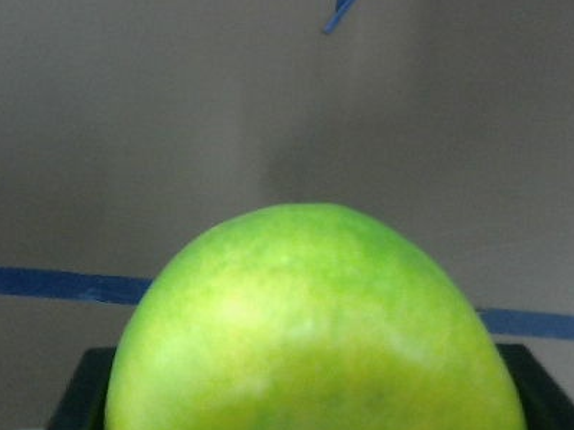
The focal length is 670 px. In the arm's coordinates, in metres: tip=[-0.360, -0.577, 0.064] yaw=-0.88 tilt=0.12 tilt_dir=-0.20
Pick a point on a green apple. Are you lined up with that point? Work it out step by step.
Green apple: at (301, 340)
Going straight down, the gripper lands at: (264, 279)
Offset right in the image ~ -0.006 m, ignoring height (the point only appears right of the landing spot because of the viewpoint)
Offset up in the image ~ 0.021 m, ignoring height (the point only appears below the landing spot because of the viewpoint)
Image right, in the arm's axes = (cos(yaw), sin(yaw)) = (cos(-0.88), sin(-0.88)) = (0.637, -0.771)
Image up, in the arm's axes = (-sin(yaw), cos(yaw)) = (0.771, 0.637)
Move = offset right * image right + offset up * image up = -0.006 * (0.637, -0.771) + 0.021 * (0.771, 0.637) = (0.012, 0.018) m
New position = tip + move = (-0.360, -0.577) + (0.012, 0.018) = (-0.348, -0.559) m
Distance to move = sqrt(0.012**2 + 0.018**2) = 0.022 m
Lined up (within 0.02 m)? 0.022 >= 0.02, so no
